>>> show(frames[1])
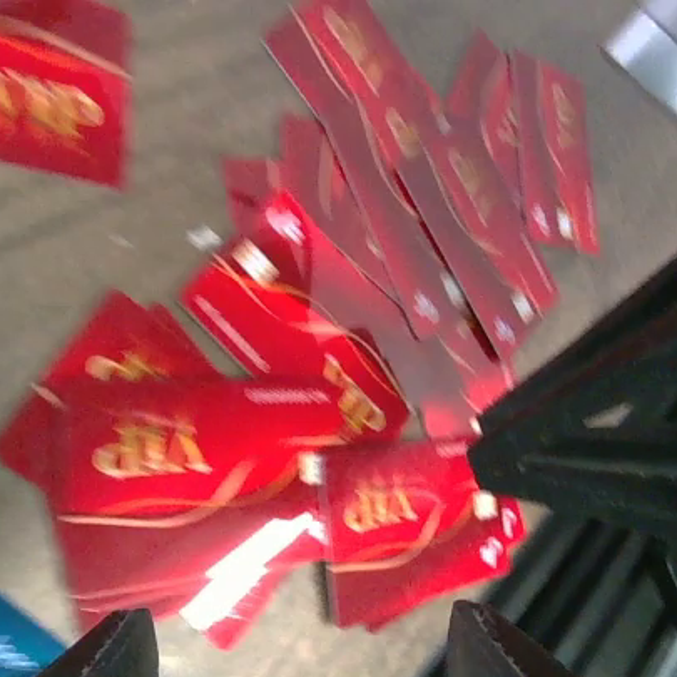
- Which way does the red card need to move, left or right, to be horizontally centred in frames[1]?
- Left
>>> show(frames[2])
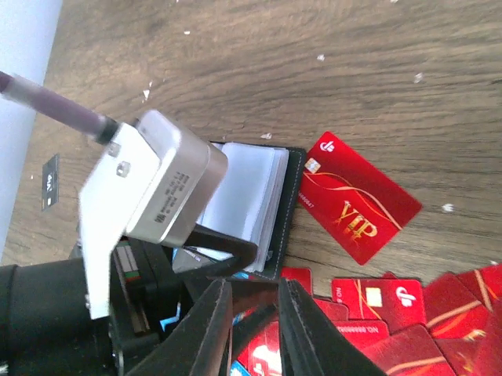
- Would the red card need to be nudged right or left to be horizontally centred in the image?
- Left
